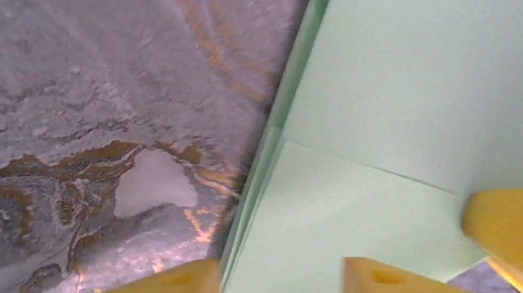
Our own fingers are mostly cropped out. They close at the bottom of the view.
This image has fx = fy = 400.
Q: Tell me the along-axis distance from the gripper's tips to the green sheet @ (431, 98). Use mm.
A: Looks like 59 mm.
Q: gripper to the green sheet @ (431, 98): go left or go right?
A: It's right for the green sheet @ (431, 98).
